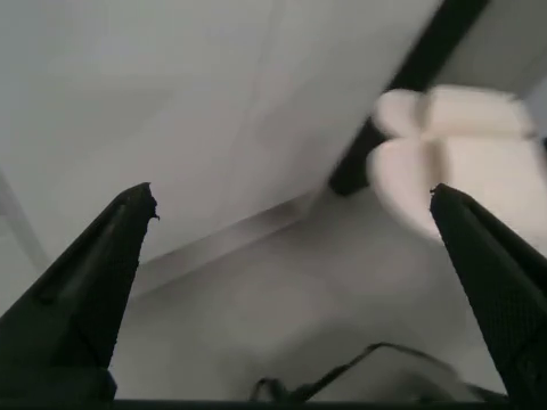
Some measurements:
Prompt: depth from camera for the surface at 333,280
In cm, please.
Response: About 88.7 centimetres

Prompt: In this picture, how far from the camera is the surface at 398,38, in cm?
Response: About 49.5 centimetres

Prompt: How far is the surface at 161,108 located from the surface at 398,38, in cm?
Response: About 34.5 centimetres

Prompt: Report the depth value at the surface at 252,330. In cm, please.
Response: About 77.0 centimetres

Prompt: What is the depth value of the surface at 132,26, in cm?
Response: About 26.0 centimetres

Prompt: If I'm looking through this camera, how far away is the surface at 344,114, in cm?
Response: About 52.3 centimetres

